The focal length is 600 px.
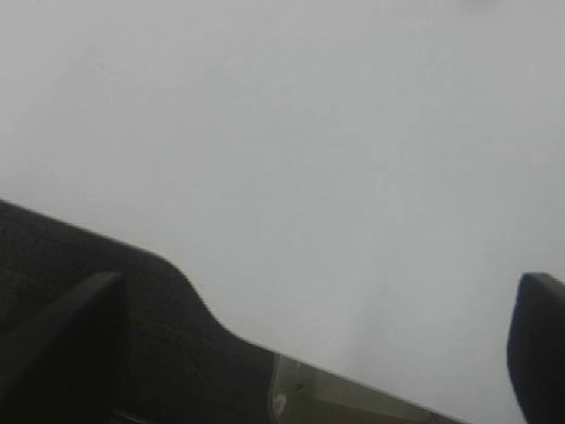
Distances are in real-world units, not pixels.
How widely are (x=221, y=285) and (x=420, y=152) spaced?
130mm

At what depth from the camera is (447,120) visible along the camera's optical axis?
33.6cm

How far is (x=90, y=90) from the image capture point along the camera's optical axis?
1.138 ft

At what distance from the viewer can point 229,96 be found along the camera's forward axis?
0.34 metres

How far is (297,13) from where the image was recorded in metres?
0.35

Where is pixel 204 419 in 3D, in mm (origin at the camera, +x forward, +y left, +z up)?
(918, 111, -298)

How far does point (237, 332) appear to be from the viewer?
1.044 feet

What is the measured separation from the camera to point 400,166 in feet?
1.08

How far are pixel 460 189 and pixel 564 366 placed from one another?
0.24 meters

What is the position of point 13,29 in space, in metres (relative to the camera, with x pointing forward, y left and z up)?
(0.356, 0.154, 0.106)

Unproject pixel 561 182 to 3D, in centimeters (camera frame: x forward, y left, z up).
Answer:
(32.6, -15.3, 1.6)

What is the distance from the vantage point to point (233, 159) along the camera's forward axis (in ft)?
1.10

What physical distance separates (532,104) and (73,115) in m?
0.26

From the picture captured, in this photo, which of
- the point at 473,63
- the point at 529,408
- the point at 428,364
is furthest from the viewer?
the point at 473,63

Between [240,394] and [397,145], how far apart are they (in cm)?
67.1

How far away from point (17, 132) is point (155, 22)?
9.8 cm

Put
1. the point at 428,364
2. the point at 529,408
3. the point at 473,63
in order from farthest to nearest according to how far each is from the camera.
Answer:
1. the point at 473,63
2. the point at 428,364
3. the point at 529,408

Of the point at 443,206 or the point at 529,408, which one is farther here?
the point at 443,206

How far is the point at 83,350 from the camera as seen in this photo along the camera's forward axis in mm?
102

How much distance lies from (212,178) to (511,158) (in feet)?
0.54

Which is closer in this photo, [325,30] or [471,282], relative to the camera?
[471,282]

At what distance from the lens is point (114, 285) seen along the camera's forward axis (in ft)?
0.37

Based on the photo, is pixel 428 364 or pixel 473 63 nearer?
pixel 428 364
